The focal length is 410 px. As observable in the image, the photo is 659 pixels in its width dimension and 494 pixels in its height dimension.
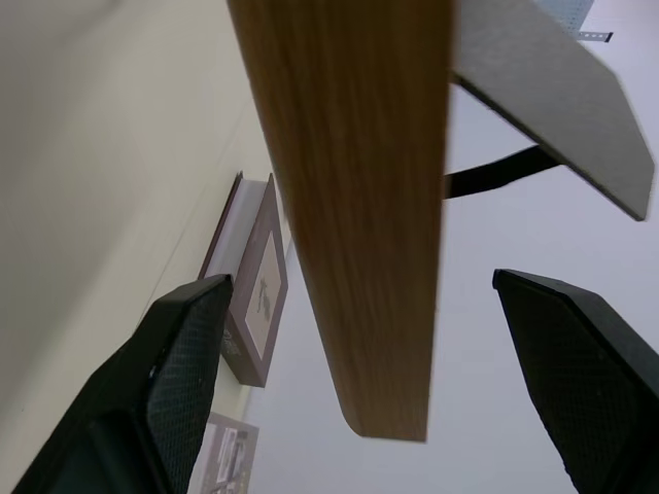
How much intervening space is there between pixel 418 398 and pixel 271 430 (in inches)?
17.95

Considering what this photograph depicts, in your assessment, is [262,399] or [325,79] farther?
[262,399]

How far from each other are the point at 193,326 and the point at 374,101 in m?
0.052

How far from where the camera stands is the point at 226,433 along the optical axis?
16.15 inches

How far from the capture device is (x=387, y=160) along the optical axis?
7.2 cm

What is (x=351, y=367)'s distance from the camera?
0.126 metres

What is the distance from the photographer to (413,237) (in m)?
0.081

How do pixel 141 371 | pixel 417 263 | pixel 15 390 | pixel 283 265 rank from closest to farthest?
pixel 141 371 < pixel 417 263 < pixel 15 390 < pixel 283 265

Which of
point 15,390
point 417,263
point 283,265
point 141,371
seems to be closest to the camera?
point 141,371

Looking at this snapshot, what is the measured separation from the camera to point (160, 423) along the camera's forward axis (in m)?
0.063

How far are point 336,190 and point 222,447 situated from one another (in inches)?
15.63

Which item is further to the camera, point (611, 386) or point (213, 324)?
point (213, 324)

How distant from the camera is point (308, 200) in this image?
0.081 meters

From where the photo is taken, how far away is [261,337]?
1.442 ft

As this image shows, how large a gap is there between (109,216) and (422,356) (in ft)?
0.578

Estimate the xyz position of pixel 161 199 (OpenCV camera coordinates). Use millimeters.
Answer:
(-105, -31, 262)

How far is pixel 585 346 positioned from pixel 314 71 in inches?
2.54

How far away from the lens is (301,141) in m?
0.073

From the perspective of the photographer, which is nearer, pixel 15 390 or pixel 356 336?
pixel 356 336

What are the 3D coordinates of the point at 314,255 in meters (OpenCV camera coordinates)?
(-0.002, 0.002, 0.090)

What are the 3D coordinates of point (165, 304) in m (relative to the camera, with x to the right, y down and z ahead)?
(-0.030, 0.011, 0.077)

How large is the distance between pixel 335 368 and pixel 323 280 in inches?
1.77

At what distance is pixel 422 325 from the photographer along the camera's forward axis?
0.105 metres
